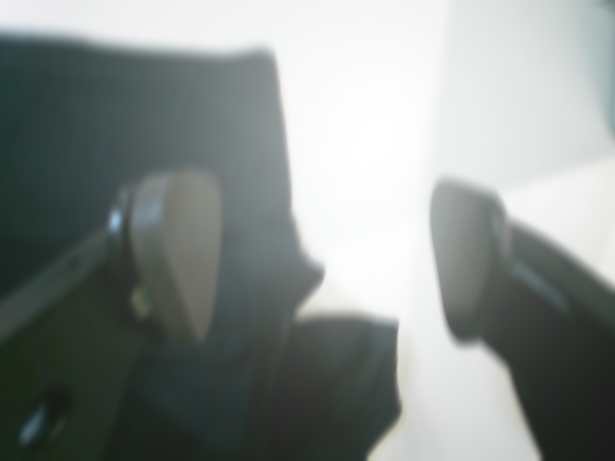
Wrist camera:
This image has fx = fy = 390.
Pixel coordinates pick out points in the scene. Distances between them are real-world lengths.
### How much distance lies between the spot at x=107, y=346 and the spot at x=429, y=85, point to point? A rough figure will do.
219mm.

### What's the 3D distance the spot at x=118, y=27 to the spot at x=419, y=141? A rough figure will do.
167mm.

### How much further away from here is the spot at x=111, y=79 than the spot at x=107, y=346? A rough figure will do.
120mm.

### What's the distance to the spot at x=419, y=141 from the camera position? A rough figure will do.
223mm.

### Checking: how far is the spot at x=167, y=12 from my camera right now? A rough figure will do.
203mm.

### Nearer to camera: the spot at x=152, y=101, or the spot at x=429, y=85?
The spot at x=152, y=101.

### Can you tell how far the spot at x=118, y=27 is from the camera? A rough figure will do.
197mm.

